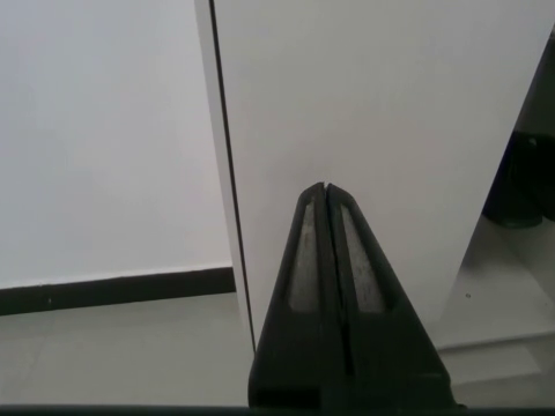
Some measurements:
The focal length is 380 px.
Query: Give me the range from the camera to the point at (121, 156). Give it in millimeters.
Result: 668 mm.
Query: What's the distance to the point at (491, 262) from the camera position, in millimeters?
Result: 725 mm.
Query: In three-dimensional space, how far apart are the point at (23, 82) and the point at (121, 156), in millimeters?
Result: 172 mm.
